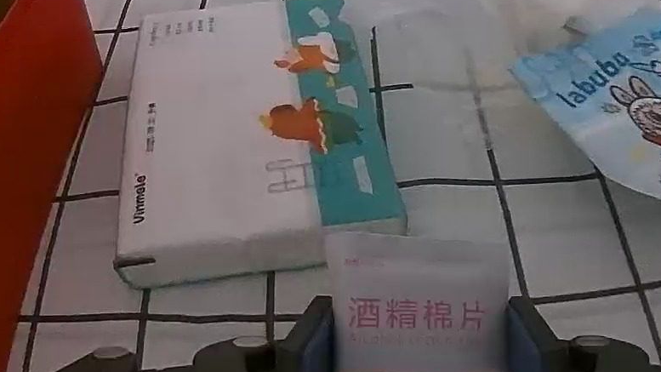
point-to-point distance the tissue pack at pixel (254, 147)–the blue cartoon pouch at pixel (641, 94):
13.2 centimetres
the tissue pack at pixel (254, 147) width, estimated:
8.2 centimetres
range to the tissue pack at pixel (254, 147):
19.3 centimetres
